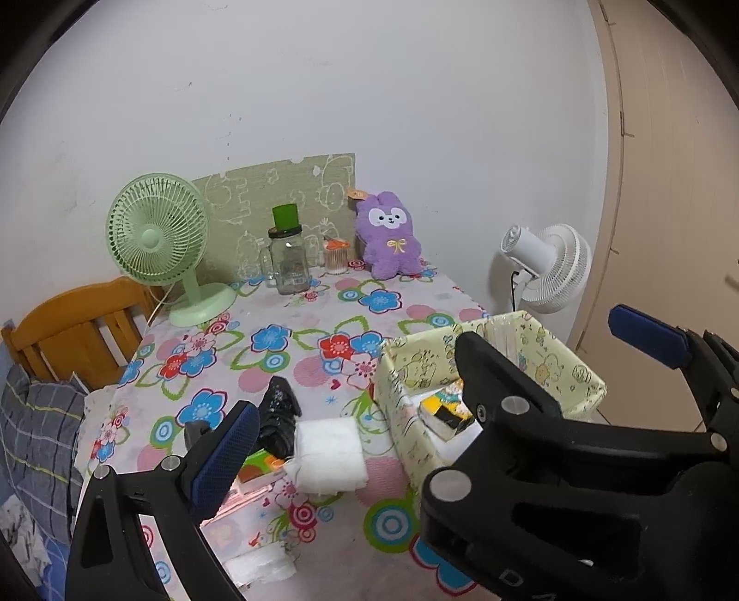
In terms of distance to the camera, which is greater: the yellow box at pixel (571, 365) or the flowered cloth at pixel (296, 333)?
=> flowered cloth
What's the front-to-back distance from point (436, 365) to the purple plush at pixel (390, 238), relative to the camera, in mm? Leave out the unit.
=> 296
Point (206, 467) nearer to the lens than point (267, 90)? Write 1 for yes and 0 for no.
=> 1
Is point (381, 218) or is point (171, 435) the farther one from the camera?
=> point (381, 218)
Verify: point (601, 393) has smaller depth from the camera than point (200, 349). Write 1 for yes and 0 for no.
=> 1
